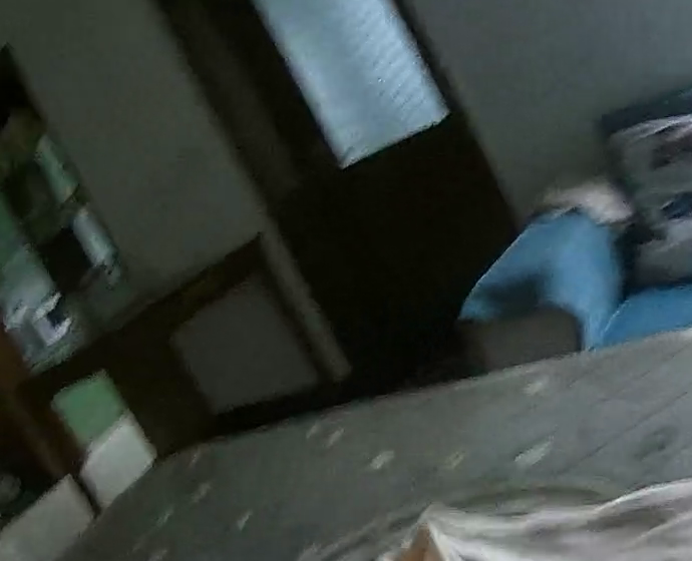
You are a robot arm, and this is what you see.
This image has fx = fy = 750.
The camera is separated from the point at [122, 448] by 4.02 m.
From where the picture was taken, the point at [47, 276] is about 3.63 m away.
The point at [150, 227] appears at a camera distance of 3.02 m.
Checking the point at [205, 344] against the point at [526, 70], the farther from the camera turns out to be the point at [205, 344].
